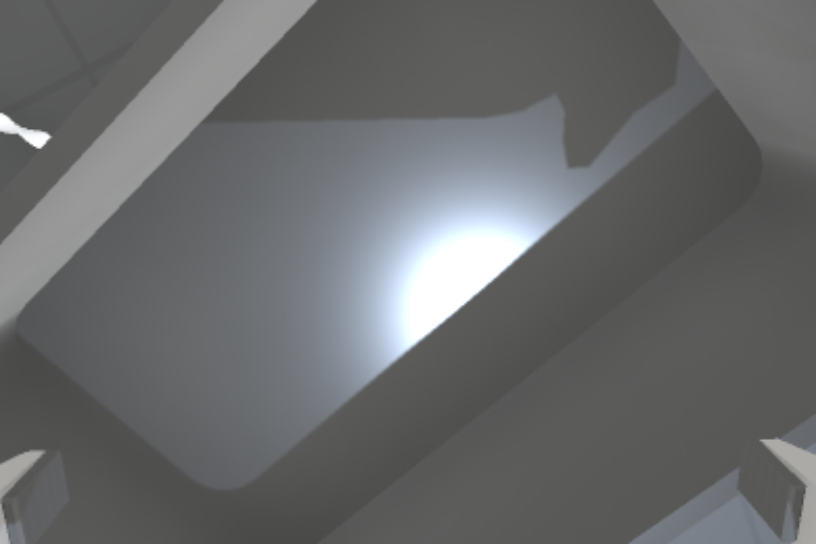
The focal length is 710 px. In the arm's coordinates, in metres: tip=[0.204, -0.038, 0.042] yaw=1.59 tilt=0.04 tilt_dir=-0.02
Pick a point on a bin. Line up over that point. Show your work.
Bin: at (436, 260)
Going straight down, the gripper lands at: (399, 291)
Error right in the image: about 0.010 m
Error up in the image: about 0.009 m
Image right, in the arm's axes = (cos(yaw), sin(yaw)) = (cos(1.59), sin(1.59)) = (-0.019, 1.000)
Image up, in the arm's axes = (-sin(yaw), cos(yaw)) = (-1.000, -0.019)
Move = error right * image right + error up * image up = 0.010 * (-0.019, 1.000) + 0.009 * (-1.000, -0.019) = (-0.009, 0.010) m
Goal = tip + move = (0.204, -0.038) + (-0.009, 0.010) = (0.195, -0.028) m
Distance to move = sqrt((-0.009)^2 + 0.010^2) = 0.013 m
Lined up before moving (within 0.02 m)? 0.013 < 0.02, so yes
